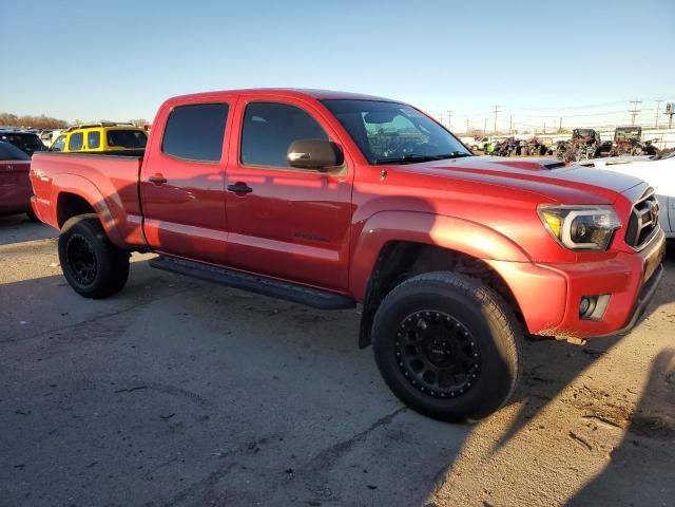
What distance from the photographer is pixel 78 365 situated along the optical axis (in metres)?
3.73

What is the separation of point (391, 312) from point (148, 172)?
102 inches

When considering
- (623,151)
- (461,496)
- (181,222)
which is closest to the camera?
(461,496)

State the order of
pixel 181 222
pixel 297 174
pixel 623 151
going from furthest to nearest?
pixel 623 151 → pixel 181 222 → pixel 297 174

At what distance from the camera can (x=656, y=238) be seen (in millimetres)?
3289

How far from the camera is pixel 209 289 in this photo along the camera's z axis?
18.1 ft

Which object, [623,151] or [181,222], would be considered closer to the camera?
[181,222]

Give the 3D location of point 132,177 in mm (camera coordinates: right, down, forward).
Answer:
(-1781, -655, 4566)

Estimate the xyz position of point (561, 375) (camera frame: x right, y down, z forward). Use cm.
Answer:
(152, 83, 358)

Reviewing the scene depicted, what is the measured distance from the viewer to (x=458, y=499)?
2367 millimetres

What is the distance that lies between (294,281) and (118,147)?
10.9 metres

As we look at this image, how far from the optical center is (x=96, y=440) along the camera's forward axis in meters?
2.81

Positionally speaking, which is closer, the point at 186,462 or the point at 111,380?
the point at 186,462

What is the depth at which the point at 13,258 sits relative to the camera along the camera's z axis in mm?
7145

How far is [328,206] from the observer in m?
3.35

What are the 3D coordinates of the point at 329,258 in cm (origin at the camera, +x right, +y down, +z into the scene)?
(-5, 3, 342)

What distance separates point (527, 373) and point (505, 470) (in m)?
1.17

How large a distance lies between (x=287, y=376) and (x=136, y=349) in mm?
1286

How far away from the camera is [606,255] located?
9.02 feet

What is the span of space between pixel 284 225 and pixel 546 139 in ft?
156

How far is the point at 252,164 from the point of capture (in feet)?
12.5

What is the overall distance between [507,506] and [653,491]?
2.23ft

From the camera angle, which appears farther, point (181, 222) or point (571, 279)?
point (181, 222)
